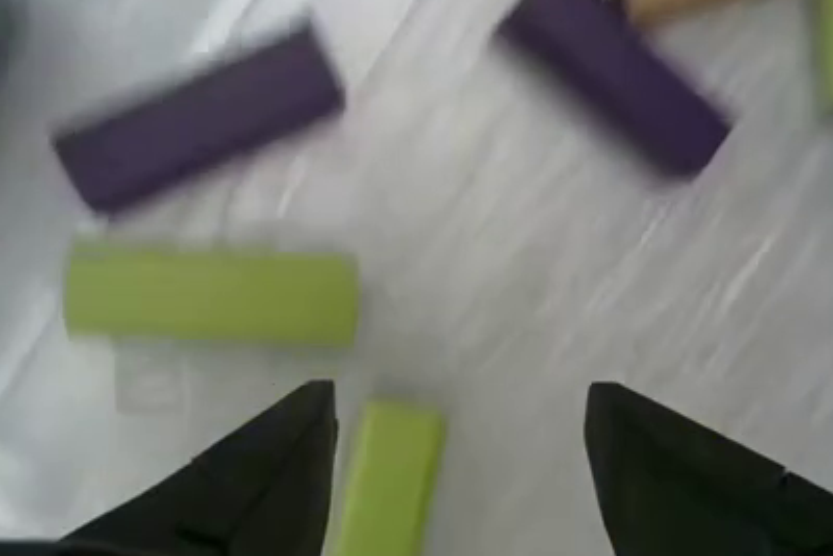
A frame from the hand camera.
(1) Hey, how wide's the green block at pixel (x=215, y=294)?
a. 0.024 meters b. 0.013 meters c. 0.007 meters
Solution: a. 0.024 meters
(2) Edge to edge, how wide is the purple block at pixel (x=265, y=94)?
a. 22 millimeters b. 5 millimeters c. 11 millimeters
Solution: a. 22 millimeters
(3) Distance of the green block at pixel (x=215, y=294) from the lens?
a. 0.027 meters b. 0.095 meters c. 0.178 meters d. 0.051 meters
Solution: c. 0.178 meters
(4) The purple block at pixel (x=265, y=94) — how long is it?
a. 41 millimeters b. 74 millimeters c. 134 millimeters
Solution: b. 74 millimeters
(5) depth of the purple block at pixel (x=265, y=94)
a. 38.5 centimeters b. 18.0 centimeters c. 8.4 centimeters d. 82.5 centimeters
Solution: b. 18.0 centimeters
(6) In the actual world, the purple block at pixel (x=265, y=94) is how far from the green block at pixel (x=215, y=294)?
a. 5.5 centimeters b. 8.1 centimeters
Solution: a. 5.5 centimeters
